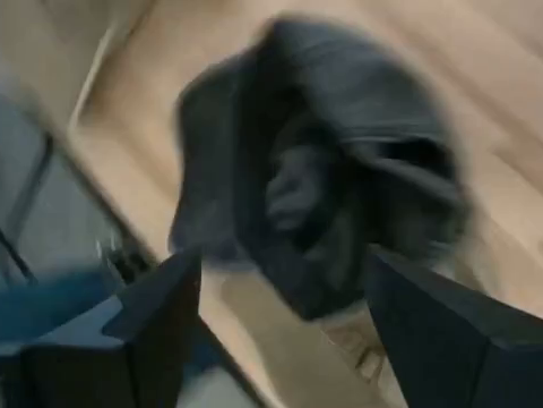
### Estimate depth: the point at x=151, y=377. Round it.
6 cm

### how far between the point at x=428, y=35 and the point at x=272, y=319
Round it.
27 cm

### In the actual world, the point at x=37, y=351 is how far from the point at x=163, y=288? Round it.
4 cm

### How far does the camera sit from the point at x=428, y=35? Round it.
26 cm

### Depth estimate for the point at x=37, y=351, please. Round it.
3 cm

### Relative to the point at x=389, y=283, how far back does the point at x=272, y=319 sit? Round it.
27 cm

### farther from camera: the point at x=163, y=288 or the point at x=373, y=201?
The point at x=373, y=201

### Estimate, in the real 3D scene, the distance from the point at x=151, y=377 to the point at x=373, y=201. Round it.
19 cm

